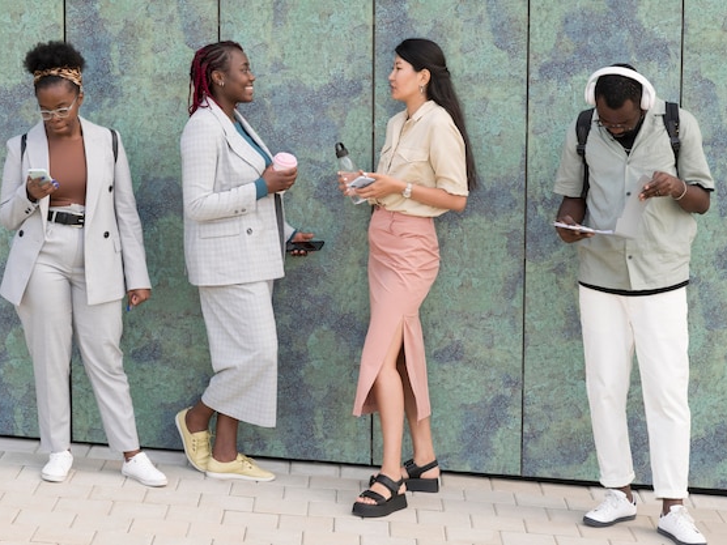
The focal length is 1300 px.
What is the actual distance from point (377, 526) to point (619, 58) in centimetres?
246

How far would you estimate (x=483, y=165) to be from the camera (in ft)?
20.9

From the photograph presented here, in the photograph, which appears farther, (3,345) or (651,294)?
(3,345)

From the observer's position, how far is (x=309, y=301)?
6612 millimetres

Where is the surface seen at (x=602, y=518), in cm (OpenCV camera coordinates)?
(108, 112, 593)

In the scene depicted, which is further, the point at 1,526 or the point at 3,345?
the point at 3,345

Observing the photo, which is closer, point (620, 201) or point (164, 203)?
point (620, 201)

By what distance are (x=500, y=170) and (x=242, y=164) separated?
1.26 meters

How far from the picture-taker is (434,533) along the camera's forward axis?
577 centimetres

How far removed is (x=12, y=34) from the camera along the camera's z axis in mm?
6622

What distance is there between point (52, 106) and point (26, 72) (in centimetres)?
77

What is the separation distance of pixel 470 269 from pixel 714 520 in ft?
5.42

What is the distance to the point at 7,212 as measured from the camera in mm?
6088

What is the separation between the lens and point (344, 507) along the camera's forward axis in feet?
19.9

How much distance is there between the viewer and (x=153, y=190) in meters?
6.64

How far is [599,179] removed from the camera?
5713 millimetres

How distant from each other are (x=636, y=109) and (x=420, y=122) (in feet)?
3.36

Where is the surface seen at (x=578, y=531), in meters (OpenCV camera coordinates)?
(0.97, 1.16, 5.87)

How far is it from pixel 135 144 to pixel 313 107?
937 millimetres

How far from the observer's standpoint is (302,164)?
256 inches

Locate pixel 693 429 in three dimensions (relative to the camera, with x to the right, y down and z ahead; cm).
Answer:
(161, 77, 638)
